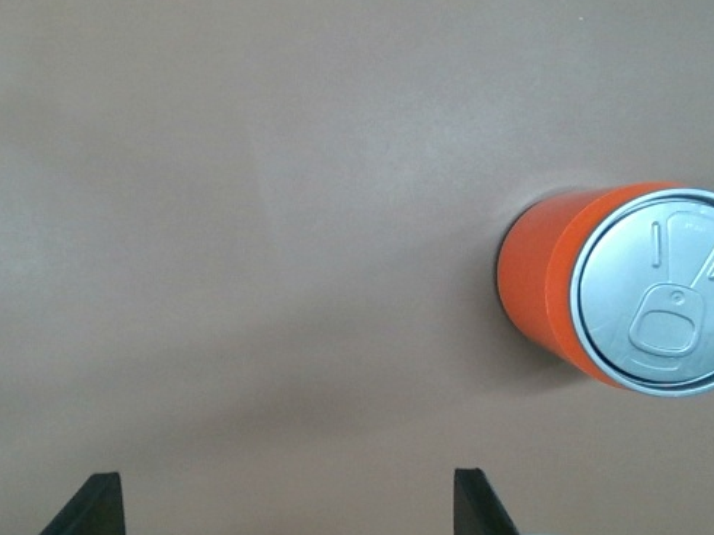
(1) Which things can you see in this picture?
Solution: I can see an orange can with a silver top on a plain greyish-beige surface, plus two dark gripper fingertips at the bottom edge.
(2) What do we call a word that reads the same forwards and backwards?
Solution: A word that reads the same in both directions is called a palindrome.
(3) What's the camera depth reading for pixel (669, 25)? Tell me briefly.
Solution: Somewhere near 630 mm.
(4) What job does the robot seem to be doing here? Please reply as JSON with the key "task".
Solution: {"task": "possibly reaching for an orange can"}
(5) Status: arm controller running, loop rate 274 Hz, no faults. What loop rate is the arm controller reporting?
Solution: 274 Hz
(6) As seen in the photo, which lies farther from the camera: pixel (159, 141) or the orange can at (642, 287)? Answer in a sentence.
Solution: Pixel (159, 141), it's more distant.
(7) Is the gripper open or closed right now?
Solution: The gripper looks open, with its two fingertips well apart.
